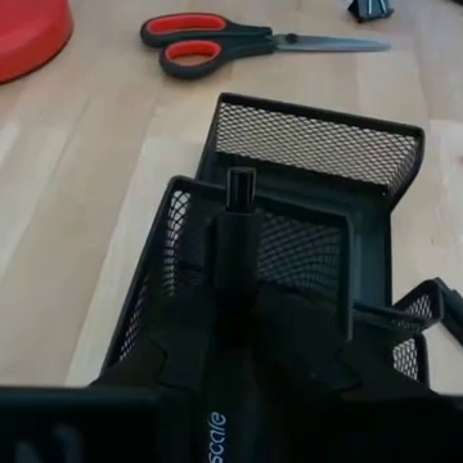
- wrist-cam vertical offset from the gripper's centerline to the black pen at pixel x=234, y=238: 2cm up
